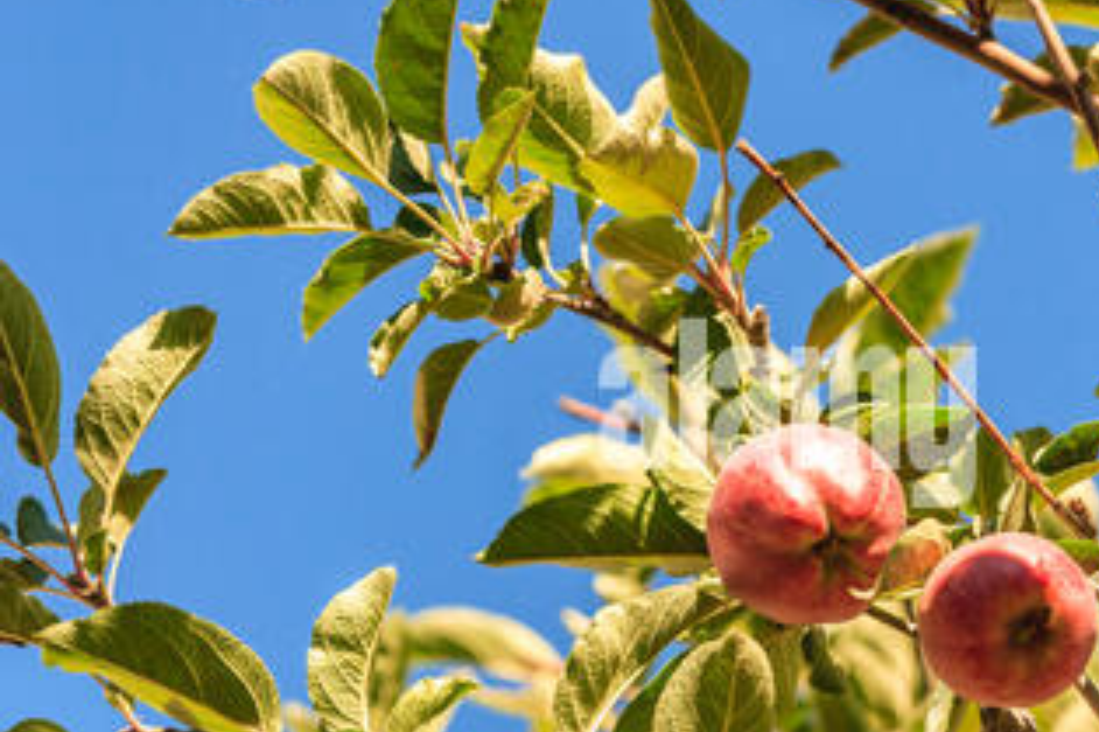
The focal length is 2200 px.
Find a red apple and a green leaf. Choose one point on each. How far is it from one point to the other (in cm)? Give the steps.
Red apple: at (806, 523), depth ~ 73.2 cm
Green leaf: at (173, 667), depth ~ 72.1 cm
Gap across the image ~ 21.3 cm
Depth gap = 73.2 - 72.1 = 1.1 cm
Straight-line distance = sqrt(gap across the image**2 + depth gap**2) = sqrt(21.3**2 + 1.1**2) = 21.3 cm
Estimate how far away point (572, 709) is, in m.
0.795
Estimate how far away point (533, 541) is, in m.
0.760
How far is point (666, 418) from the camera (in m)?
0.837
